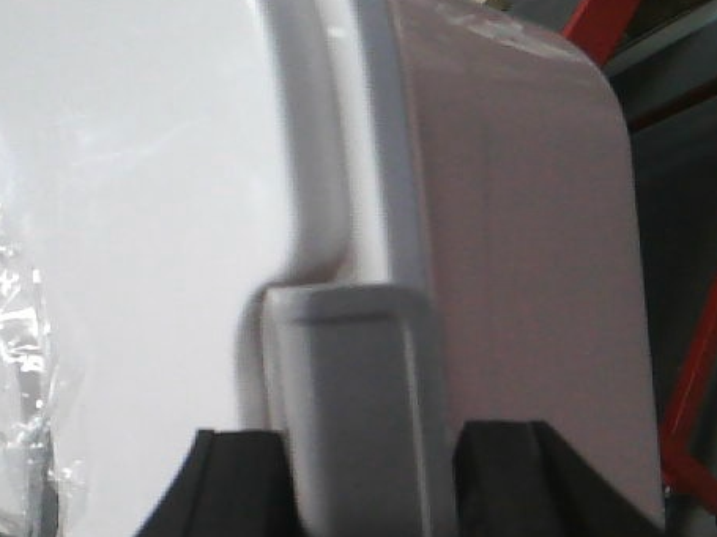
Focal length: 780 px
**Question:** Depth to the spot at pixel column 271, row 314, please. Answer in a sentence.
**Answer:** Measured from the camera, the spot at pixel column 271, row 314 is 112 millimetres away.

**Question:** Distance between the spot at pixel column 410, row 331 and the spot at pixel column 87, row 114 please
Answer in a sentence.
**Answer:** The distance from the spot at pixel column 410, row 331 to the spot at pixel column 87, row 114 is 84 millimetres.

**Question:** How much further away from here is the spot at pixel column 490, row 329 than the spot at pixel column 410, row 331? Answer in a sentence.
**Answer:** Along the optical axis, the spot at pixel column 490, row 329 is offset behind the spot at pixel column 410, row 331 by 75 millimetres.

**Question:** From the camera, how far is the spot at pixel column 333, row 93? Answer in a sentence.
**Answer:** Looking through the camera, the spot at pixel column 333, row 93 is about 122 millimetres away.

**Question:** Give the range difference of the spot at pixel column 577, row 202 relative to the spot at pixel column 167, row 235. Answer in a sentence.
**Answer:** Depth-wise, the spot at pixel column 577, row 202 exceeds the spot at pixel column 167, row 235 by 87 millimetres.

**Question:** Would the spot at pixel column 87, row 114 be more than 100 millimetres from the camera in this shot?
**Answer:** yes

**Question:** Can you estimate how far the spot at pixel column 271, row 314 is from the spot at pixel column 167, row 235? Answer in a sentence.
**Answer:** The estimated distance from the spot at pixel column 271, row 314 to the spot at pixel column 167, row 235 is 32 millimetres.

